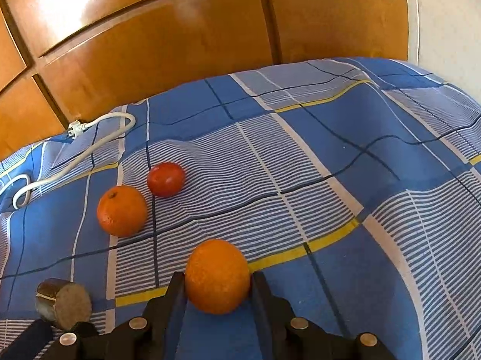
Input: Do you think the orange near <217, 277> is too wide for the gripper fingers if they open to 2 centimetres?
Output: yes
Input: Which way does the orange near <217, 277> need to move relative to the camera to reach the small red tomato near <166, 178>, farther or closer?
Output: farther
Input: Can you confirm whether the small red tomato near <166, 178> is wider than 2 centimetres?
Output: yes
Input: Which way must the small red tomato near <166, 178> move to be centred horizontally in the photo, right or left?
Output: right
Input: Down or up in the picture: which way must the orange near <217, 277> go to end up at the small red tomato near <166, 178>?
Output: up
